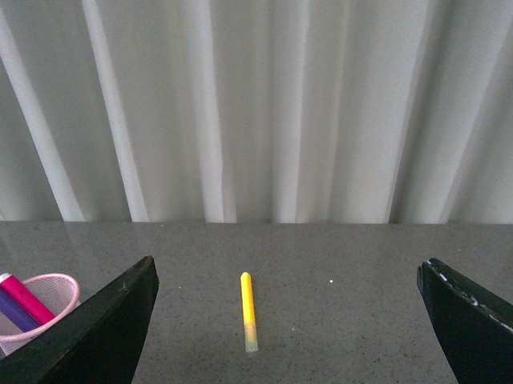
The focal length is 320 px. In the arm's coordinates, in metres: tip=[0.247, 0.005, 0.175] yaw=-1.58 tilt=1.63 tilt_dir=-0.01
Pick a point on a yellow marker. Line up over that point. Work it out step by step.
Yellow marker: pixel (249, 310)
Spot straight below the gripper: below the picture
Offset right in the picture ~ -0.028 m
Offset up in the picture ~ 0.244 m
Picture right, in the arm's axes = (cos(yaw), sin(yaw)) = (cos(-1.58), sin(-1.58)) = (-0.009, -1.000)
Picture up, in the arm's axes = (-sin(yaw), cos(yaw)) = (1.000, -0.009)
Move = offset right * picture right + offset up * picture up = -0.028 * (-0.009, -1.000) + 0.244 * (1.000, -0.009) = (0.244, 0.026) m
New position = tip + move = (0.247, 0.005) + (0.244, 0.026) = (0.491, 0.031) m
Length of the move = sqrt(0.244**2 + 0.026**2) = 0.245 m
Lined up before the move (within 0.02 m)? 0.245 >= 0.02, so no
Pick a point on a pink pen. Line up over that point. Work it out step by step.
Pink pen: pixel (26, 298)
Spot straight below the gripper: below the picture
Offset right in the picture ~ -0.277 m
Offset up in the picture ~ 0.185 m
Picture right, in the arm's axes = (cos(yaw), sin(yaw)) = (cos(-1.58), sin(-1.58)) = (-0.009, -1.000)
Picture up, in the arm's axes = (-sin(yaw), cos(yaw)) = (1.000, -0.009)
Move = offset right * picture right + offset up * picture up = -0.277 * (-0.009, -1.000) + 0.185 * (1.000, -0.009) = (0.187, 0.275) m
New position = tip + move = (0.247, 0.005) + (0.187, 0.275) = (0.434, 0.280) m
Length of the move = sqrt(0.187**2 + 0.275**2) = 0.333 m
Lined up before the move (within 0.02 m)? 0.333 >= 0.02, so no
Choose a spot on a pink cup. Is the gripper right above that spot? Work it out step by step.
Pink cup: pixel (50, 298)
Spot straight below the gripper: below the picture
Offset right in the picture ~ -0.273 m
Offset up in the picture ~ 0.212 m
Picture right, in the arm's axes = (cos(yaw), sin(yaw)) = (cos(-1.58), sin(-1.58)) = (-0.009, -1.000)
Picture up, in the arm's axes = (-sin(yaw), cos(yaw)) = (1.000, -0.009)
Move = offset right * picture right + offset up * picture up = -0.273 * (-0.009, -1.000) + 0.212 * (1.000, -0.009) = (0.214, 0.271) m
New position = tip + move = (0.247, 0.005) + (0.214, 0.271) = (0.461, 0.276) m
Length of the move = sqrt(0.214**2 + 0.271**2) = 0.345 m
Lined up (within 0.02 m)? 0.345 >= 0.02, so no
